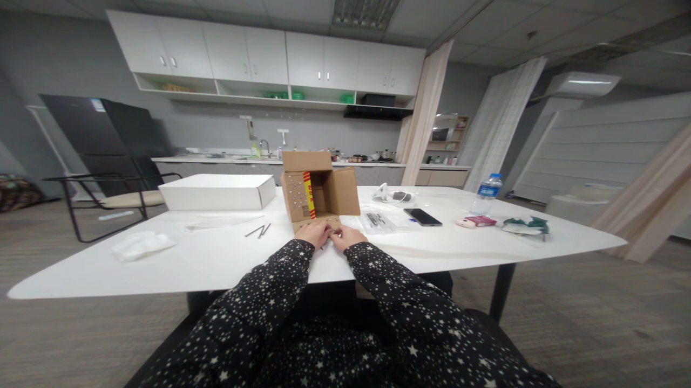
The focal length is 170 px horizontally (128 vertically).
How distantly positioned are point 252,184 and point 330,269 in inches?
20.98

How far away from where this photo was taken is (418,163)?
89.84 inches

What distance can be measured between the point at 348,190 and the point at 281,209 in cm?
36.0

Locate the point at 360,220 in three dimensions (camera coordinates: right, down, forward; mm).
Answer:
(56, 117, 629)

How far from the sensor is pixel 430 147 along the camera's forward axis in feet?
9.68

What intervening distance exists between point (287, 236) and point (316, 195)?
0.25 m

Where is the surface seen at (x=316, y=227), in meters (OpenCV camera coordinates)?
(-0.073, 0.106, 0.436)

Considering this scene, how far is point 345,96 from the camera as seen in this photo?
2138 mm

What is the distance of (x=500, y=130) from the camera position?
8.048 ft

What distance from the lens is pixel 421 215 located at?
688mm

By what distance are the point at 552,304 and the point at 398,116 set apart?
9.458 ft

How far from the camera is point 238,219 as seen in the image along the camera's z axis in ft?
2.01

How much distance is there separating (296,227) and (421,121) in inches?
94.49

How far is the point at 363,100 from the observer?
217.9cm

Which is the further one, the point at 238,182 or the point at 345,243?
the point at 238,182

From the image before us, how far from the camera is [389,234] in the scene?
525 millimetres

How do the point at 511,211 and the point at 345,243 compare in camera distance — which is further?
the point at 511,211

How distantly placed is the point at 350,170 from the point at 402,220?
327 millimetres

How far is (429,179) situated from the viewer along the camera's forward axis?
3.14 meters

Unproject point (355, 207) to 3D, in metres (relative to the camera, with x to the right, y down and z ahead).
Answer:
(0.033, 0.045, 0.522)
